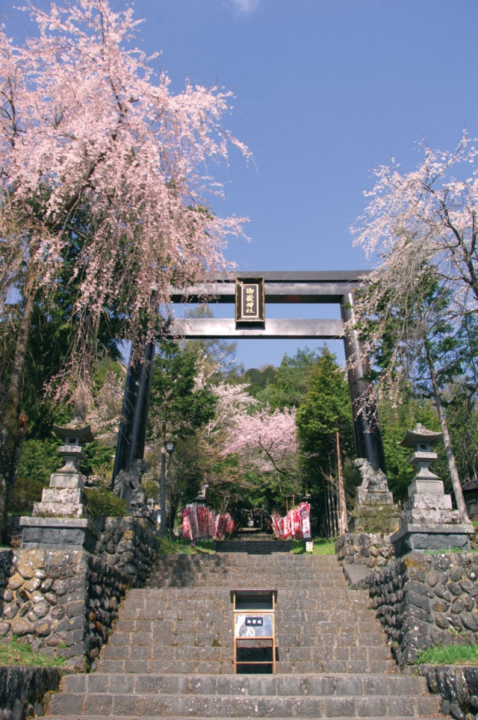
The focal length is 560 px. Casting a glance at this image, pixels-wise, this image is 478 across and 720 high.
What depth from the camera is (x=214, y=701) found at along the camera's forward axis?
4.92 m

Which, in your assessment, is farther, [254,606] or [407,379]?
[407,379]

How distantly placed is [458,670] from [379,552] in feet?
15.0

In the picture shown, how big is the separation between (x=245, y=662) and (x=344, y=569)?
141 inches

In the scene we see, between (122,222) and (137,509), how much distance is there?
18.0 feet

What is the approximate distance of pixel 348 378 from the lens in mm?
12039

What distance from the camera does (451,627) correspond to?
581cm

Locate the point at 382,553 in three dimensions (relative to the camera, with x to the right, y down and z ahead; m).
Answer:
(2.39, 3.23, 9.24)

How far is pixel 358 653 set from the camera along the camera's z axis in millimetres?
6164

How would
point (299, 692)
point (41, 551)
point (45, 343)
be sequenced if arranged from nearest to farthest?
point (299, 692) < point (41, 551) < point (45, 343)

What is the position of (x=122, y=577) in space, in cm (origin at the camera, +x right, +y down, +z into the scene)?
(-160, 299, 763)

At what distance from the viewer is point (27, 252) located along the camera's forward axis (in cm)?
747

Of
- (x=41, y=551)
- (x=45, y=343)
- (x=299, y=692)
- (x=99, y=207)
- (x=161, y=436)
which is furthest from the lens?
(x=161, y=436)

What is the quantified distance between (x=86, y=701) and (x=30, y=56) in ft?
25.4

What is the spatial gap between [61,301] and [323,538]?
47.8 ft

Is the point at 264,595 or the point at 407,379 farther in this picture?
the point at 407,379

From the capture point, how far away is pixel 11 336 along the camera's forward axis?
8141mm

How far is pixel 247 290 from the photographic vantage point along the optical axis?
42.4 feet

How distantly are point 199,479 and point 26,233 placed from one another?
13593 millimetres

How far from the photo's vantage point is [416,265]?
8453mm

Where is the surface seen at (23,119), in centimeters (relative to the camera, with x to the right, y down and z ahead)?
(-299, -333, 770)

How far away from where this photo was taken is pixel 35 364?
934 cm

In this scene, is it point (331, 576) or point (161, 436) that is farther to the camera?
point (161, 436)
